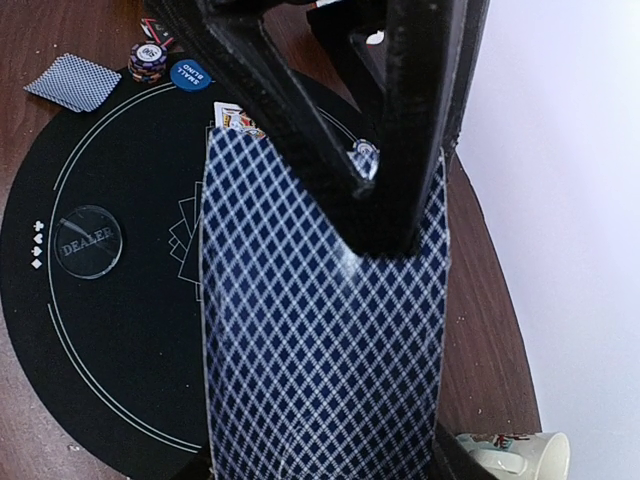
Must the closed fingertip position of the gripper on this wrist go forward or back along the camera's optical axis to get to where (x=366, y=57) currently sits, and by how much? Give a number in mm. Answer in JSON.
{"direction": "forward", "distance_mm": 18}

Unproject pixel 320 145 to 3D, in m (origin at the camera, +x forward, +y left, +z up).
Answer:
(0.070, 0.001, 0.019)

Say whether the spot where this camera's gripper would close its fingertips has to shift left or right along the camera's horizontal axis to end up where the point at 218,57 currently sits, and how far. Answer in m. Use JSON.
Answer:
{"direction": "left", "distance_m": 0.023}

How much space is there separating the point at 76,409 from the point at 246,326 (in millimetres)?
247

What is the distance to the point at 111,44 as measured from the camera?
295 millimetres

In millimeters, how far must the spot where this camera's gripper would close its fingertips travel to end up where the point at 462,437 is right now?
368

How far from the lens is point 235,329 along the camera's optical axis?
0.065 m

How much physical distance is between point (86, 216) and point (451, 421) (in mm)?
457

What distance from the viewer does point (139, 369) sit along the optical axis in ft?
0.751

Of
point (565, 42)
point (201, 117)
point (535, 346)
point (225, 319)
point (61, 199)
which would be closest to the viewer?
point (225, 319)

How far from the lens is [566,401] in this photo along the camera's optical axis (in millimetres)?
426

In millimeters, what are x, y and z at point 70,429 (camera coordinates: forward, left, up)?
(183, 198, -150)

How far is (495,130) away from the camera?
1.595ft

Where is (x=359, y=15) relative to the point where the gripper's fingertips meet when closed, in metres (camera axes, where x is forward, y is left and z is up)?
(0.006, -0.010, 0.130)

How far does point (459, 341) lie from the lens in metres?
0.409

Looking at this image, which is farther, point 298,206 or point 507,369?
point 507,369

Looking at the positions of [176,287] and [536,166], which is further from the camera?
[536,166]

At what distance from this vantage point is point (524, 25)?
15.56 inches

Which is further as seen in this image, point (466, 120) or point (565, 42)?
point (466, 120)

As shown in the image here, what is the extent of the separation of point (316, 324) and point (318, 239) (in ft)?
0.058

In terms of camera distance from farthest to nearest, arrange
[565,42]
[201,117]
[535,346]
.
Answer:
[535,346] → [565,42] → [201,117]

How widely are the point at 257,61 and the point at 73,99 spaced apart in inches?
12.44

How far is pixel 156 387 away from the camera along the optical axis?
0.231m

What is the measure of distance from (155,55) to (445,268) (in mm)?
354

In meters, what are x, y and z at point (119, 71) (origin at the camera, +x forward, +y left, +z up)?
(0.289, 0.220, 0.178)

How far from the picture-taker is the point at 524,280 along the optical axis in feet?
1.591

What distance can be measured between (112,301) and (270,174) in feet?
0.777
